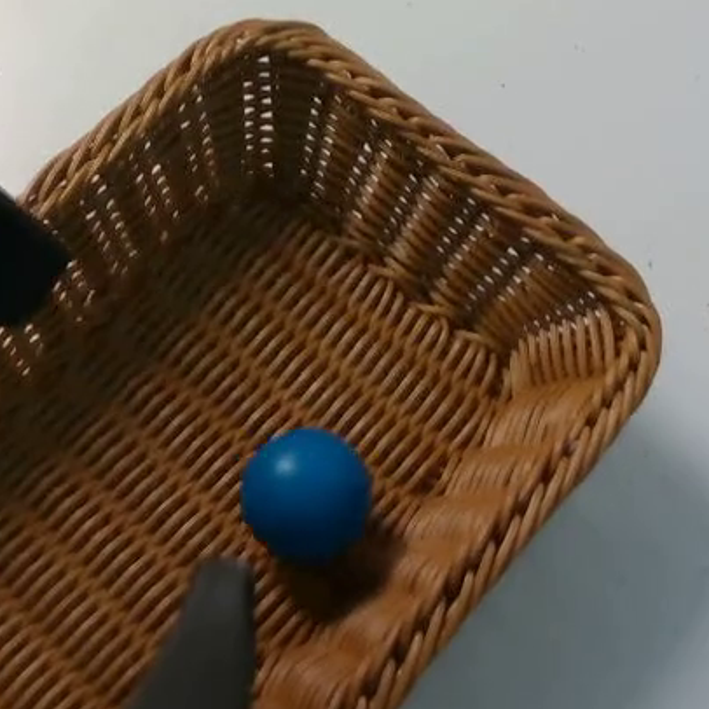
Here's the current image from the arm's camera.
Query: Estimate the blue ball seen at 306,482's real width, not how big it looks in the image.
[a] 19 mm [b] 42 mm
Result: [b] 42 mm
